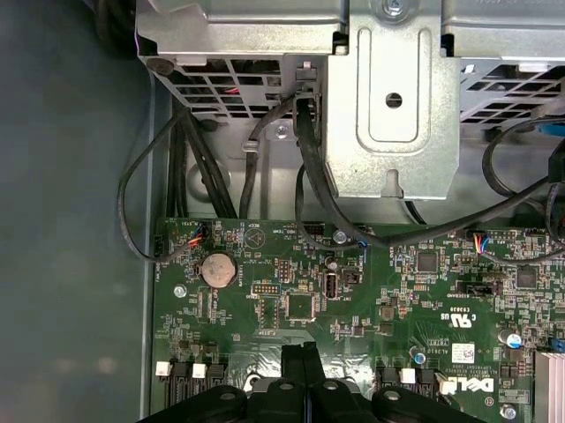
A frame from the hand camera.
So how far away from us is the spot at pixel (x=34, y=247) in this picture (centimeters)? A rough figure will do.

11 cm

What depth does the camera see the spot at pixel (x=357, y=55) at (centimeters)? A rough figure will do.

13 cm

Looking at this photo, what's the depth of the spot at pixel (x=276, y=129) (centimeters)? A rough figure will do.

22 cm

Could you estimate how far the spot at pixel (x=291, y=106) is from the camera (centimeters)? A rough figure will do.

18 cm

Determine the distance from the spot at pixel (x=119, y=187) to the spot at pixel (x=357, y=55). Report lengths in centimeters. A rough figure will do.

12 cm

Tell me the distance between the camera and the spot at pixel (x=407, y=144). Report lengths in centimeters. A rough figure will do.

13 cm

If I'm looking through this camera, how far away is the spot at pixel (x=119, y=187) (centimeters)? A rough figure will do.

17 cm

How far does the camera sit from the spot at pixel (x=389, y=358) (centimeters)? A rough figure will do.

21 cm

